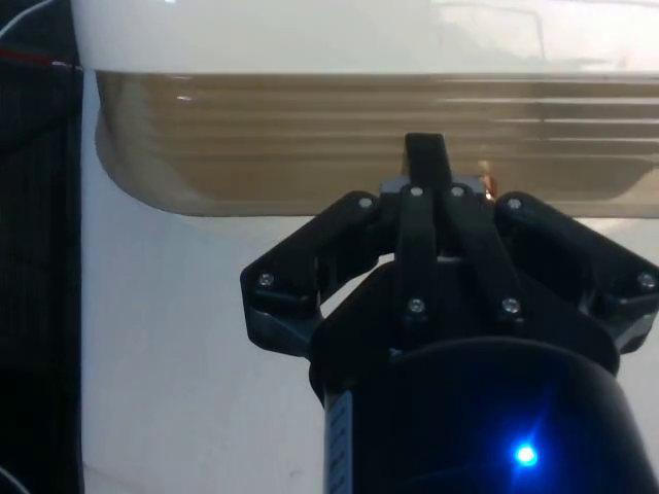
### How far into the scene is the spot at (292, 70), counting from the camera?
Roughly 0.235 metres.

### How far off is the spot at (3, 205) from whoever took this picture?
Roughly 1.414 metres.

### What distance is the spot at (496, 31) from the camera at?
Roughly 0.226 metres.

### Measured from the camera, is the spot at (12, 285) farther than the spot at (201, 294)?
Yes.

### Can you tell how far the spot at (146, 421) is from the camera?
Roughly 0.645 metres.

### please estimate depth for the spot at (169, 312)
Roughly 0.589 metres.

